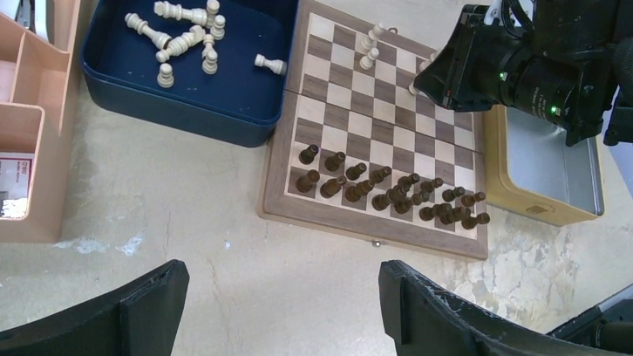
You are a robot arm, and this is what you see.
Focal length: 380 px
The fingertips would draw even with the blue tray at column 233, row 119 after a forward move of 22.1 cm.
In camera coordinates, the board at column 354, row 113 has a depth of 44.4 cm.
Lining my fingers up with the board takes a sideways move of 6.4 cm to the right.
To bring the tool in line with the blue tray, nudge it left.
